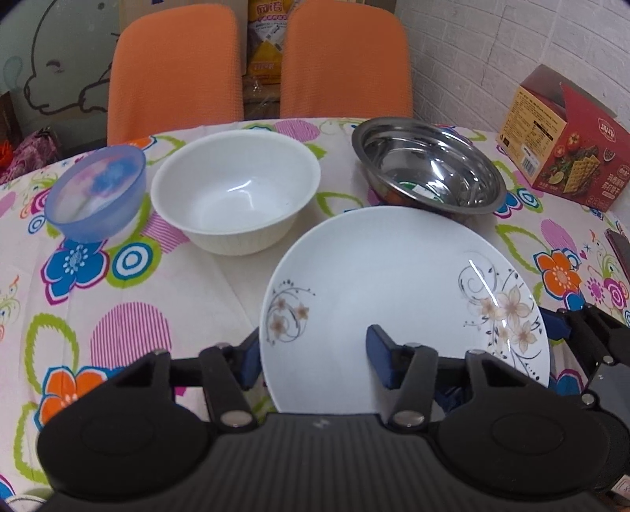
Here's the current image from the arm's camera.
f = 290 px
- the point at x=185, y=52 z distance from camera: 19.5 inches.
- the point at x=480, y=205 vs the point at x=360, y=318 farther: The point at x=480, y=205.
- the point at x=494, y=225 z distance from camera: 10.0 inches.
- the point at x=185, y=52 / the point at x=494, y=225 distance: 28.1 inches.
